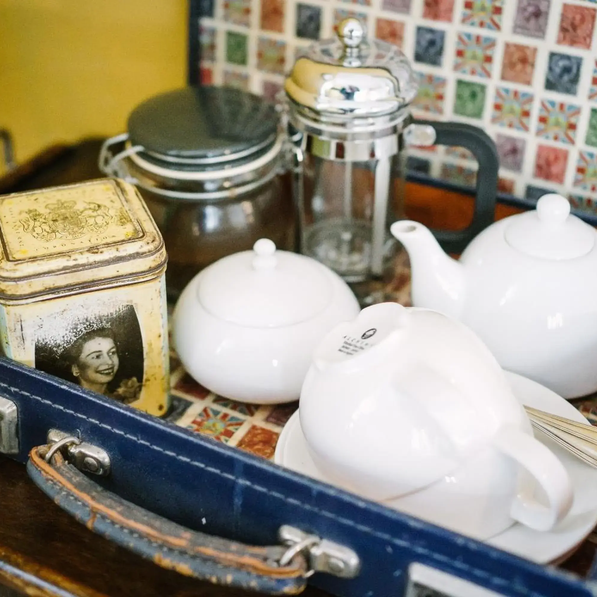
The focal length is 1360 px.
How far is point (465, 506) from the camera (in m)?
0.618
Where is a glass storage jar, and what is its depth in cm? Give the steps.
Position in the image: (207, 175)
Opposite edges: (160, 96), (248, 248)
Span in pixels = √((248 − 160)² + (248 − 96)²) = 176 px
Physical span ≈ 10.2 cm
Distance from the camera = focal length × physical span ÷ span in pixels = 1360 × 10.2 ÷ 176 = 78.8 cm
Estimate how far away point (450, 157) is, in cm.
88.6
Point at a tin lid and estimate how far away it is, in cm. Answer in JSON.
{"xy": [67, 239], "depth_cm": 68.3}
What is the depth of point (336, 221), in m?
0.855
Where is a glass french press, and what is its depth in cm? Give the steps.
Position in the image: (364, 155)
Opposite edges: (343, 21), (383, 297)
Span in pixels = √((383 − 343)² + (297 − 21)²) = 279 px
Physical span ≈ 16.0 cm
Distance from the camera = focal length × physical span ÷ span in pixels = 1360 × 16.0 ÷ 279 = 78.0 cm
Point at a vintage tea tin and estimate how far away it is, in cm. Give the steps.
Position in the image: (81, 287)
Opposite edges: (23, 192), (158, 414)
Span in pixels = √((158 − 23)² + (414 − 192)²) = 260 px
Physical span ≈ 13.1 cm
Distance from the camera = focal length × physical span ÷ span in pixels = 1360 × 13.1 ÷ 260 = 68.5 cm
